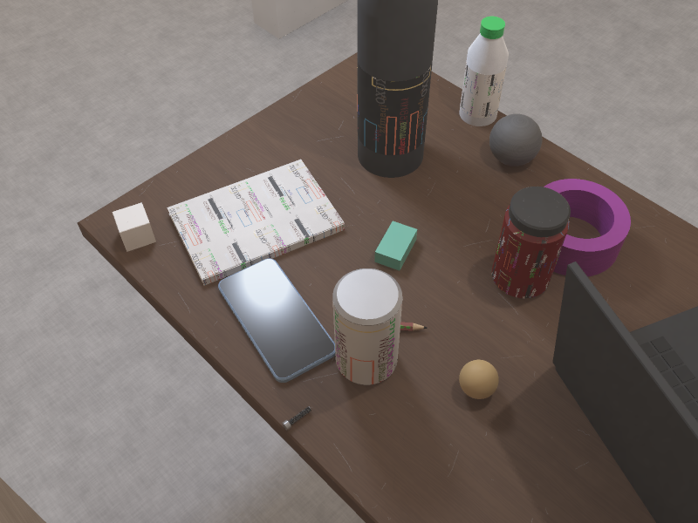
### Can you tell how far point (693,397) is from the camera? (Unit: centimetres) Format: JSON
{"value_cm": 73.6}

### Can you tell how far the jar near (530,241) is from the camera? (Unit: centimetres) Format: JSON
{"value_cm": 74.5}

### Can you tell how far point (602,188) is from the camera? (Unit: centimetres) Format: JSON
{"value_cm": 86.6}

